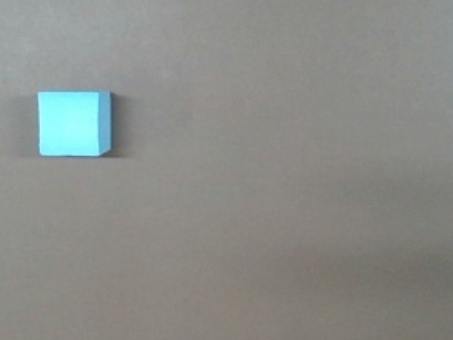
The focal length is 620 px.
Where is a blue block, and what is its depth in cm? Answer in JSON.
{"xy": [75, 119], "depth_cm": 58.2}
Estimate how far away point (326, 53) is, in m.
0.616
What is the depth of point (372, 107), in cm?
61.9
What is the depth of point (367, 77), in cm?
61.6
